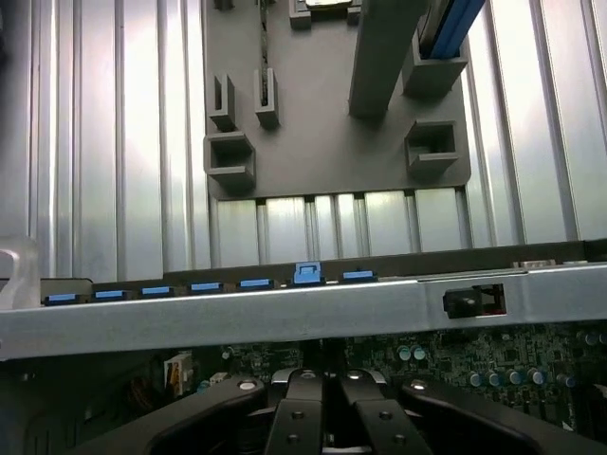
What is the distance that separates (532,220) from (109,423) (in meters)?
0.32

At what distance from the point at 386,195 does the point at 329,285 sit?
7.31 inches

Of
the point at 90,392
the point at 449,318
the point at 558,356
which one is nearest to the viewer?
the point at 449,318

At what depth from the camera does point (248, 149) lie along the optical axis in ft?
0.96

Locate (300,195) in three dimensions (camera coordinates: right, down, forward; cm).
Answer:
(-0.2, -3.0, 30.4)

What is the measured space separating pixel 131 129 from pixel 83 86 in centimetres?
6.6

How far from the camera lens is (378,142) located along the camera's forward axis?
0.30m

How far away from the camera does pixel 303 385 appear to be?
103 millimetres

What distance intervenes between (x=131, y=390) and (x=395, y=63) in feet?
0.82

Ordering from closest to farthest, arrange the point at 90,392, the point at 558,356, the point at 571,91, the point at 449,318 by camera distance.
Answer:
the point at 449,318
the point at 90,392
the point at 558,356
the point at 571,91

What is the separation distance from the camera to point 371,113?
0.31 meters

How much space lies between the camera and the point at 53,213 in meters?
0.32

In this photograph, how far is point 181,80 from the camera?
0.33m

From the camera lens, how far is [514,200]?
291 millimetres

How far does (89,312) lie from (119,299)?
0.075 feet

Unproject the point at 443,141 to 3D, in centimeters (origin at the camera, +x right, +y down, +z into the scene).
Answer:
(10.6, -6.8, 28.0)

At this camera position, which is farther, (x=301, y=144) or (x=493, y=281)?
(x=301, y=144)

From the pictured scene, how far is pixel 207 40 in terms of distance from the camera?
1.080 ft

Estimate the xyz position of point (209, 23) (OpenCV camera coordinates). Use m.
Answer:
(-0.083, -0.187, 0.330)

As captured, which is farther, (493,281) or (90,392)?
(90,392)

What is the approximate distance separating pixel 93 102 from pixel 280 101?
172 mm

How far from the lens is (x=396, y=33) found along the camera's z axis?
0.20 metres

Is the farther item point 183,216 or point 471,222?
point 183,216
